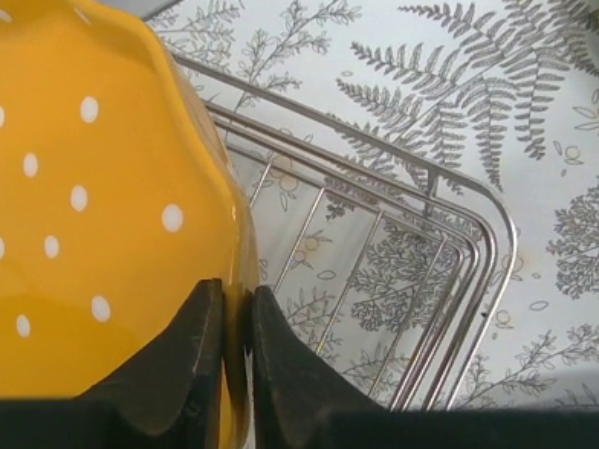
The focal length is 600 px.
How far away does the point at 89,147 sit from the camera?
16.2cm

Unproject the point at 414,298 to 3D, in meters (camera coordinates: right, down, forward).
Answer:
(0.055, 0.036, 0.298)

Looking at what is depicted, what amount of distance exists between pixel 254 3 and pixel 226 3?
16 millimetres

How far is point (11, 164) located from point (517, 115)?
225mm

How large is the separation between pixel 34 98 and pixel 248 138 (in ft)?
0.505

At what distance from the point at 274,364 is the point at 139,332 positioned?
0.077 metres

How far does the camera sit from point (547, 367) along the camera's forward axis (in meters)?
0.288

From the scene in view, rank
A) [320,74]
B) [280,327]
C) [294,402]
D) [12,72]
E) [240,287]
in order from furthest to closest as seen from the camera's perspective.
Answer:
[320,74], [12,72], [240,287], [280,327], [294,402]

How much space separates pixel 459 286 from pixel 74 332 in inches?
7.48

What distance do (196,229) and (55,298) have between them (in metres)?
0.055

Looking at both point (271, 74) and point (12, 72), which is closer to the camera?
point (12, 72)

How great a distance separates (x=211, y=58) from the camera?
322 mm

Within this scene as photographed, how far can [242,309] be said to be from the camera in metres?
0.139

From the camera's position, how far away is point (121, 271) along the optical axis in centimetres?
15.8

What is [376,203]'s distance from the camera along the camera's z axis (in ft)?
0.998

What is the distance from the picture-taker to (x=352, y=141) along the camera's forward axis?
307 millimetres

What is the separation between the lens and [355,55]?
1.009 feet

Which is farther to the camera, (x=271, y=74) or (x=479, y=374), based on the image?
(x=271, y=74)

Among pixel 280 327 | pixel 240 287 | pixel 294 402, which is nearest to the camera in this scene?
pixel 294 402

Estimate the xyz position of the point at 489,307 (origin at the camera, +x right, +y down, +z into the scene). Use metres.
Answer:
(0.089, 0.039, 0.292)

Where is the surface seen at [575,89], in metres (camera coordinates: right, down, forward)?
(0.126, -0.062, 0.288)

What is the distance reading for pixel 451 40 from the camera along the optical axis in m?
0.299

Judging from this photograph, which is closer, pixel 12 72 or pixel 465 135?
pixel 12 72
